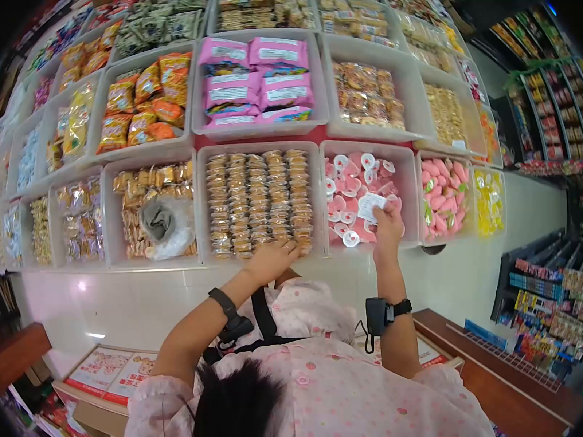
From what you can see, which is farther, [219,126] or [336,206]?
[336,206]

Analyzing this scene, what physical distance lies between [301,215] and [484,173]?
81.8cm

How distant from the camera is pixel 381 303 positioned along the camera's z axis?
0.347m

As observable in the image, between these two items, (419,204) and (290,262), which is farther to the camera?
(419,204)

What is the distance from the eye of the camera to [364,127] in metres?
0.554

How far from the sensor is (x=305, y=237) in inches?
22.57

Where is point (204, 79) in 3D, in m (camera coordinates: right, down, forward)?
(-0.218, -0.355, 0.454)

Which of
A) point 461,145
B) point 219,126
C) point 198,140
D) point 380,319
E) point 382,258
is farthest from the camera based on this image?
point 461,145

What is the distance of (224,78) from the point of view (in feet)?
1.467

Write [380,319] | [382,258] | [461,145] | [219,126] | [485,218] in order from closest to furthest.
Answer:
1. [380,319]
2. [382,258]
3. [219,126]
4. [461,145]
5. [485,218]

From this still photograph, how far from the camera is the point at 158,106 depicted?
1.403ft

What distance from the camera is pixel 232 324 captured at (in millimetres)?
371

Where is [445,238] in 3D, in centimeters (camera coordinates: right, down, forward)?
(55.1, 6.3, 66.7)

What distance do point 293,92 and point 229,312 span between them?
502mm

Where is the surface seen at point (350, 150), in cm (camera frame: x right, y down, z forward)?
(17.0, -19.7, 61.6)

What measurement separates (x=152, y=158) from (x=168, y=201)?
15.3 cm

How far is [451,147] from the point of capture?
0.588 meters

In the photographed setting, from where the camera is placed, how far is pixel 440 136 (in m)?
0.590

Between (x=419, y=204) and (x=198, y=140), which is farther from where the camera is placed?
(x=419, y=204)

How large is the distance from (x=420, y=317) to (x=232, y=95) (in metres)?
1.731

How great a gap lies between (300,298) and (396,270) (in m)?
0.219

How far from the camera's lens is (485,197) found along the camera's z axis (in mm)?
652

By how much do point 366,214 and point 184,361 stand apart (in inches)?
17.21
